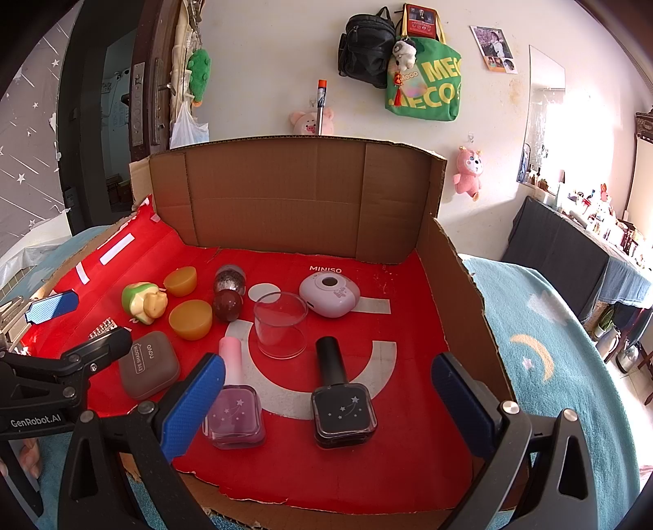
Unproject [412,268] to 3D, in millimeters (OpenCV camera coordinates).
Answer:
(91, -15, 254)

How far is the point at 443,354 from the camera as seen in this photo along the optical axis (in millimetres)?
96

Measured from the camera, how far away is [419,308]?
208 mm

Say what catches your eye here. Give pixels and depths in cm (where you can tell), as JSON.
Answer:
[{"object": "box walls", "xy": [453, 285], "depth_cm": 15.8}, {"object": "pink nail polish bottle", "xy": [235, 402], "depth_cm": 12.2}, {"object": "glitter ball", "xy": [229, 278], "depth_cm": 20.6}, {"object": "teal cloth", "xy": [543, 347]}, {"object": "clear cup", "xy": [280, 324]}, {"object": "dark red ball", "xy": [227, 307], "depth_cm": 18.6}]

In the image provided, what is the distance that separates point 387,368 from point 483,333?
0.264 feet

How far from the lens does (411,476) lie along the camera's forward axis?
0.341ft

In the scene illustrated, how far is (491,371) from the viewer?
0.095 meters

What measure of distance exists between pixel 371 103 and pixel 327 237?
96.7 cm

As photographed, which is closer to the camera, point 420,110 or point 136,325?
point 136,325

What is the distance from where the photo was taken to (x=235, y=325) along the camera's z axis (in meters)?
0.194

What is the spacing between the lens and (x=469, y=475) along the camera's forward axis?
97 millimetres

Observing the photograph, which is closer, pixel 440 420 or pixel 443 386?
pixel 443 386

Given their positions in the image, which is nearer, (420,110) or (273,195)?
(273,195)

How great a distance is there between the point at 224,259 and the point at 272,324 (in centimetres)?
15.7

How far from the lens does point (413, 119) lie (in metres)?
0.890

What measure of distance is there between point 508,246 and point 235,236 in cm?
143.0

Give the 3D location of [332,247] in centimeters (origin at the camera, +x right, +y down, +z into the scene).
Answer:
(0.6, -4.1, 28.2)

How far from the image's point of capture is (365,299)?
23.7 cm
